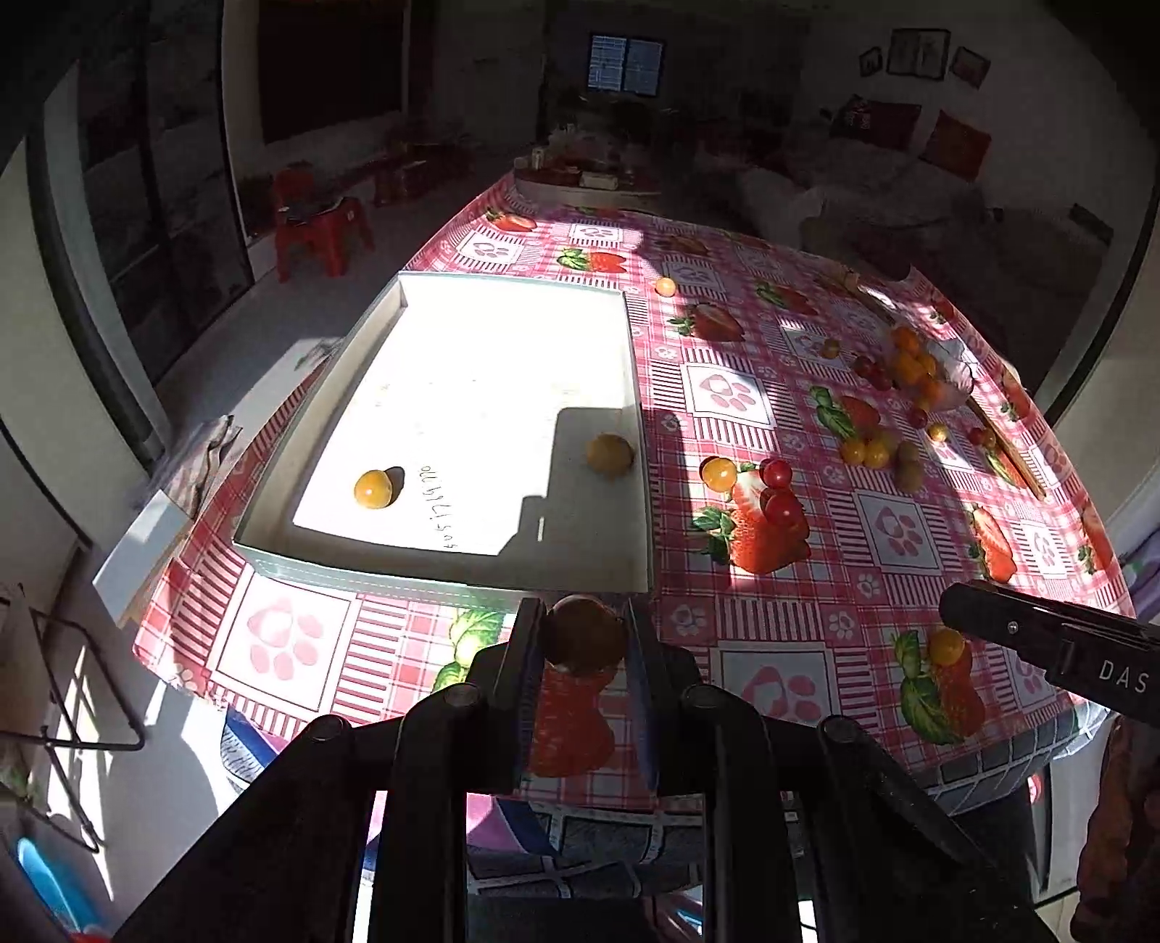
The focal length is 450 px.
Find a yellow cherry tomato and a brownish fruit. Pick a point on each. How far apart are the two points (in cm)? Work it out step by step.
Yellow cherry tomato: pixel (374, 488), depth ≈ 22.0 cm
Brownish fruit: pixel (610, 454), depth ≈ 25.4 cm
Difference in the image plane ≈ 12.8 cm
Depth difference = 25.4 - 22.0 = 3.4 cm
Straight-line distance = √(difference in the image plane² + depth difference²) = √(12.8² + 3.4²) = 13.2 cm
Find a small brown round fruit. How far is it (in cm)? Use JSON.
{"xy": [586, 635], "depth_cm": 10.8}
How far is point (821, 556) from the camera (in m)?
0.249
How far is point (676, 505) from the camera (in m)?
0.264
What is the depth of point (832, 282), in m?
0.584
